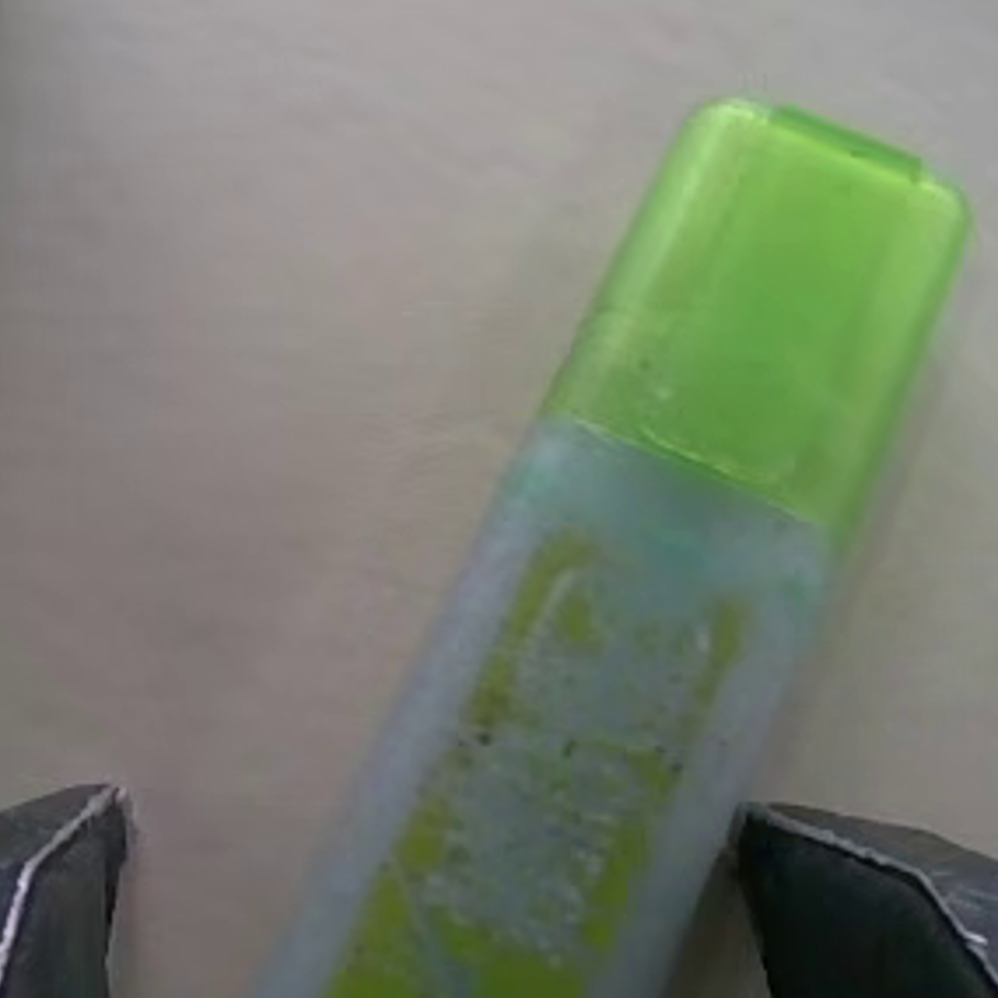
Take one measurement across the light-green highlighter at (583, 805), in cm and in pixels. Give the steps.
True span ≈ 2.4 cm
Endpoints: (389, 721), (713, 862)
Span in pixels = sqrt((713 - 389)^2 + (862 - 721)^2) = 353 px
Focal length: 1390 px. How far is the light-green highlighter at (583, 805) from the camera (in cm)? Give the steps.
Distance from the camera = focal length * true span / span in pixels = 1390 * 2.4 / 353 = 9.5 cm
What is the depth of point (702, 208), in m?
0.110
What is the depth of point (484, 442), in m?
0.118
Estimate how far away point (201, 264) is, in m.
0.124
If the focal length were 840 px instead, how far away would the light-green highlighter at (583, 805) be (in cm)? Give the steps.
Distance from the camera = focal length * true span / span in pixels = 840 * 2.4 / 353 = 5.7 cm
